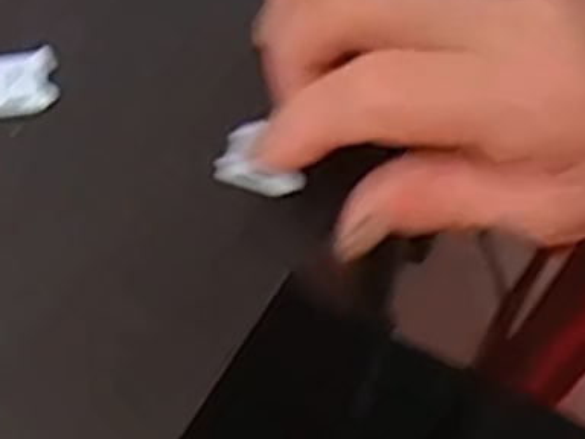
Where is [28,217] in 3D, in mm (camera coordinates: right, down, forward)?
(-146, -1, 586)

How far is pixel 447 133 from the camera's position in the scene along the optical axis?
274 millimetres

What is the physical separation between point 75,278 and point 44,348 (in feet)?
0.137

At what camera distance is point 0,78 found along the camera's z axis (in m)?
0.321

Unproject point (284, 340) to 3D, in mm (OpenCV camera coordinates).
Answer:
(-4, 64, 562)

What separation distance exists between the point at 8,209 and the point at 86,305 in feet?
0.224

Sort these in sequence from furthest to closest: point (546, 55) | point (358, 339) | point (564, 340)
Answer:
point (564, 340) > point (358, 339) > point (546, 55)

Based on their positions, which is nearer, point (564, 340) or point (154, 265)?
point (154, 265)

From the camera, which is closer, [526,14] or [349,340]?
[526,14]

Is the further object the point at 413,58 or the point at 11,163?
the point at 11,163

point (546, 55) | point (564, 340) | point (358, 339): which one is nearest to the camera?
point (546, 55)

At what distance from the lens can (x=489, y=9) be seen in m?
0.276

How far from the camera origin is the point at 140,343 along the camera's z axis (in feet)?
1.906

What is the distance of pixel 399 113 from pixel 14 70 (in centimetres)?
12.2

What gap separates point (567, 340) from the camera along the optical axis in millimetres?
706

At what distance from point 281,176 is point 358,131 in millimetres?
33

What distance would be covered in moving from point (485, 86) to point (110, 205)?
0.353 meters

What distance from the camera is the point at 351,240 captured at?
0.310 meters

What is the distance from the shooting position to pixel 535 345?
28.08 inches

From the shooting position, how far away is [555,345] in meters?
0.709

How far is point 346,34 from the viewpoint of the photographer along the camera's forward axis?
0.283m

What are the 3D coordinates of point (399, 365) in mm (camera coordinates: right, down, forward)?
(56, 76, 555)

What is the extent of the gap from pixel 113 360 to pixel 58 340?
3.2 cm
